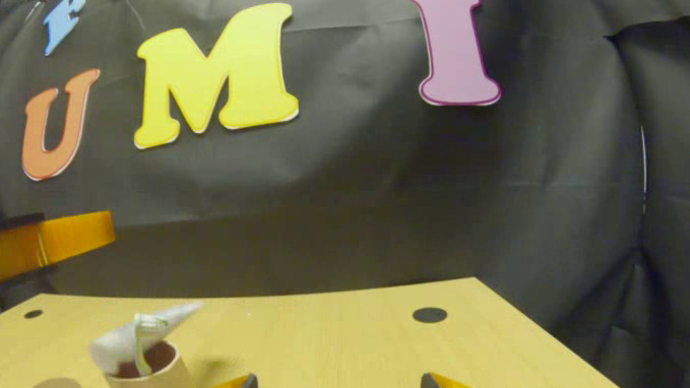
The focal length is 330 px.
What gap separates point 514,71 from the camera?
20.93 inches

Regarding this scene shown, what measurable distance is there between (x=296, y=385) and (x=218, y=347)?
0.151 meters

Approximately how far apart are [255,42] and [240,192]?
0.344 meters

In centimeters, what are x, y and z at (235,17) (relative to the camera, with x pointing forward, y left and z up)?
(56.6, 22.7, 43.7)

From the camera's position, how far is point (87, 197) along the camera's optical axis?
549 millimetres

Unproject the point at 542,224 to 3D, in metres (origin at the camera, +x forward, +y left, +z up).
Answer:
(0.556, -0.390, -0.056)

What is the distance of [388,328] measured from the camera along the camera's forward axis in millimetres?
427

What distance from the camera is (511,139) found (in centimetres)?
54.9

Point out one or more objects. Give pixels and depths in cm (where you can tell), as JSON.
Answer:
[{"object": "counter", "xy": [342, 374], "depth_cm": 31.8}, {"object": "cup", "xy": [151, 383], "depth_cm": 17.8}, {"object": "toothbrush", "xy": [142, 339]}]

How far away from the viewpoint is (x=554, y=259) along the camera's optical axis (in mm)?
554

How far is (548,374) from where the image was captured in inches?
10.07

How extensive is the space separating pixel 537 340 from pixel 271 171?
0.521 meters

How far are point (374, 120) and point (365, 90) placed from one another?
0.213 feet

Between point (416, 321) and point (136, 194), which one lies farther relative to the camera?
point (136, 194)

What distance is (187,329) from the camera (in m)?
0.443

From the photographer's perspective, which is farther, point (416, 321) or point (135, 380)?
point (416, 321)

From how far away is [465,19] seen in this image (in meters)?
0.515

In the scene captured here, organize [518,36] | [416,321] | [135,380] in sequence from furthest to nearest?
[518,36] → [416,321] → [135,380]
